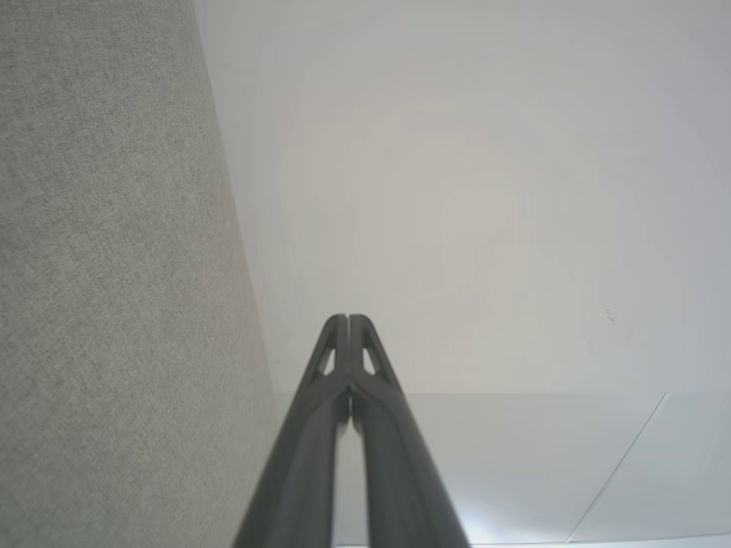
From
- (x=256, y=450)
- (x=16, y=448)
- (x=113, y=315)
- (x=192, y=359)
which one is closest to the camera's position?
(x=16, y=448)

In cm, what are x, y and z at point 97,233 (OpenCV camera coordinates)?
(-13.3, -2.0, 17.6)

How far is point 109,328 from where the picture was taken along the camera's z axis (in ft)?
0.600

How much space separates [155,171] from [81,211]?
0.070 meters

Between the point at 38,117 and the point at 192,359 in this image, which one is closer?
the point at 38,117

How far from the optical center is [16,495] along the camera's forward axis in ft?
0.443

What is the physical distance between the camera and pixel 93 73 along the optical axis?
17.4cm

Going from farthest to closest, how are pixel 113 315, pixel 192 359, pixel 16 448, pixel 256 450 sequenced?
pixel 256 450 → pixel 192 359 → pixel 113 315 → pixel 16 448

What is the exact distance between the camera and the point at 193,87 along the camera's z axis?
0.932 ft

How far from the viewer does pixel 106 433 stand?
18.2 centimetres

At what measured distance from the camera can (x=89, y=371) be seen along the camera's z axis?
17.1cm

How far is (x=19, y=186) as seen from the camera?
136mm

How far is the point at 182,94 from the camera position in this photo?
26.4 cm

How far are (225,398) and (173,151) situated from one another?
0.210 meters

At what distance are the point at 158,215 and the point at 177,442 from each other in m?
0.151

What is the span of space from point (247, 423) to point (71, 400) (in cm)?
24.5

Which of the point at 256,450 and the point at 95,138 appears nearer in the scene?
the point at 95,138

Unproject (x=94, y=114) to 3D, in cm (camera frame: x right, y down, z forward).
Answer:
(-13.5, -8.0, 17.4)

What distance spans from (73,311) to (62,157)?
70mm

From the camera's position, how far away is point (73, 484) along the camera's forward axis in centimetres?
16.1

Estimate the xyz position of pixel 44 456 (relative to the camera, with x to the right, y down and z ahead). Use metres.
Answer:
(-0.135, 0.077, 0.148)

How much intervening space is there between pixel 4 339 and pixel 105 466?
3.45 inches

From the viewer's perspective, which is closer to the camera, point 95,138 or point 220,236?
point 95,138
